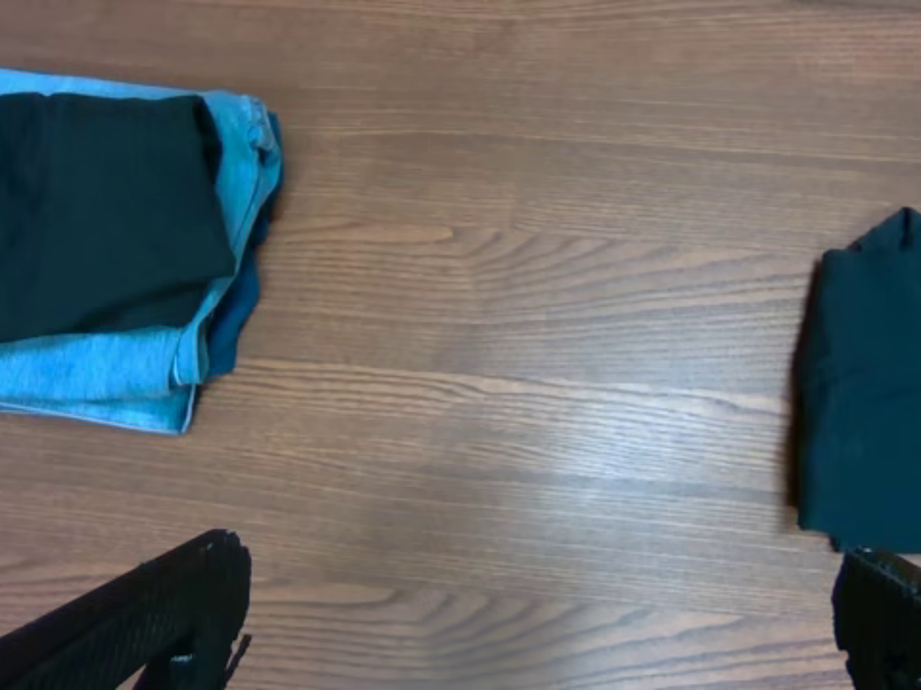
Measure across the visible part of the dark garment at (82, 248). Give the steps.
True size ≈ 15.3 cm
Opposite edges: (82, 96), (82, 332)
Size in the image = 332 - 96 = 236 px
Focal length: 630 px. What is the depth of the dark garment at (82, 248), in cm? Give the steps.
Distance = focal length · true size / size in the image = 630 · 15.3 / 236 = 40.8 cm
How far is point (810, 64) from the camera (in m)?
0.56
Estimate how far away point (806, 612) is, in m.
0.45
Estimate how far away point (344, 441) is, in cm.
47.8
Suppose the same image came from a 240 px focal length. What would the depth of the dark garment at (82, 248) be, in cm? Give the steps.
Distance = focal length · true size / size in the image = 240 · 15.3 / 236 = 15.6 cm
